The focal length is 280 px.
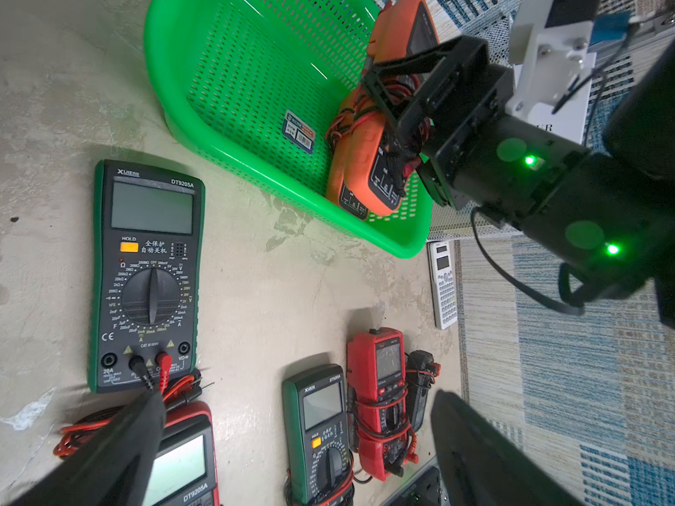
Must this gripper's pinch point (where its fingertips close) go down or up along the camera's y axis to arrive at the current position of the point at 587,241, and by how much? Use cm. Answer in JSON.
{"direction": "up", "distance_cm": 5.4}

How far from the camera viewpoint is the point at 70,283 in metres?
0.191

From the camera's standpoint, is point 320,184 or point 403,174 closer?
point 403,174

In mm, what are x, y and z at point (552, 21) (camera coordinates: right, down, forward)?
(147, -151, 215)

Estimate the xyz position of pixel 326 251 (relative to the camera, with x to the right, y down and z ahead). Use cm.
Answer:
(-1.9, -0.3, 39.8)

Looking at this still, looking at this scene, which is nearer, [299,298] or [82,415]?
[82,415]

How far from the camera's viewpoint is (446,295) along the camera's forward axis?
637mm

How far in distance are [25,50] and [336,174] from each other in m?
0.290

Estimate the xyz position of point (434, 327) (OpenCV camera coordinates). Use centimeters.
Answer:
(19.5, 14.3, 62.4)

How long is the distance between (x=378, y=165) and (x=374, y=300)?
25.8 centimetres

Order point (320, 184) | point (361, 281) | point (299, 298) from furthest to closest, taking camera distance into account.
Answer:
point (361, 281) > point (320, 184) > point (299, 298)

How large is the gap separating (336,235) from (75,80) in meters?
0.318

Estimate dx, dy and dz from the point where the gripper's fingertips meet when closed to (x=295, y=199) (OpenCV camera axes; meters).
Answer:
(-0.025, -0.092, 0.149)

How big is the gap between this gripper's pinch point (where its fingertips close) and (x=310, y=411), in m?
0.262

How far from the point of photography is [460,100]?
0.200 m

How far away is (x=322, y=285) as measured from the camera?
39.0 cm

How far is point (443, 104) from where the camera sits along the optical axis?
20.6cm

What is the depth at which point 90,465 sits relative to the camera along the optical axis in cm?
5.8

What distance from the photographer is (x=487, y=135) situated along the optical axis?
8.05 inches

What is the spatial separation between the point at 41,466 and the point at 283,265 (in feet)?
0.826

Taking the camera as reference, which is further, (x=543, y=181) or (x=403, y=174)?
(x=403, y=174)

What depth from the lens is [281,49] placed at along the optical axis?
350 mm

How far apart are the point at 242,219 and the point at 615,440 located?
29.40 inches

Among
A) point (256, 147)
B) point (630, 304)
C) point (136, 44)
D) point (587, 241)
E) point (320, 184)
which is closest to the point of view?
point (587, 241)

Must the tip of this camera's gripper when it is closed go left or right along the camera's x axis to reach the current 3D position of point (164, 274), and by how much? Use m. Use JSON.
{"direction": "left", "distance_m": 0.131}

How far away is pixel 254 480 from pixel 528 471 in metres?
0.325

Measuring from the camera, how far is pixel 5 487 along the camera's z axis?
0.536 feet
